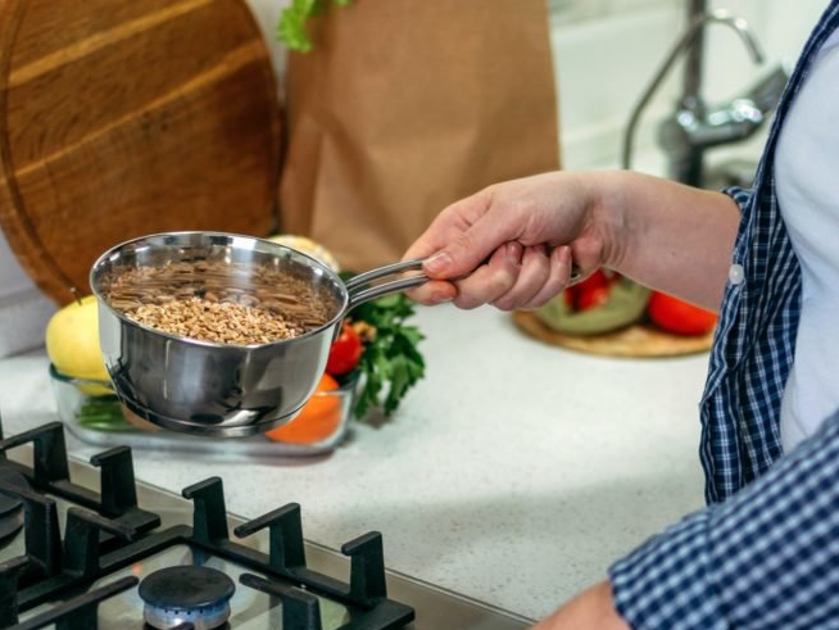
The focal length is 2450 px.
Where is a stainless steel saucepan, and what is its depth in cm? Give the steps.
Location: (227, 368)
Edges: (104, 361), (425, 279)
Apparent size = √((425 − 104)² + (361 − 279)²) = 331 px
True size ≈ 20.7 cm
Distance = focal length × true size / apparent size = 2450 × 20.7 / 331 = 153.2 cm
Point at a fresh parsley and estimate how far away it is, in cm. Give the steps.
Location: (388, 352)
Edges: (385, 413), (391, 294)
Apparent size = √((391 − 385)² + (413 − 294)²) = 119 px
True size ≈ 9.2 cm
Distance = focal length × true size / apparent size = 2450 × 9.2 / 119 = 189.4 cm
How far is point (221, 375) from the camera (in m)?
1.508
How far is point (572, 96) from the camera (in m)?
2.488
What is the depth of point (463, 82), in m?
2.085
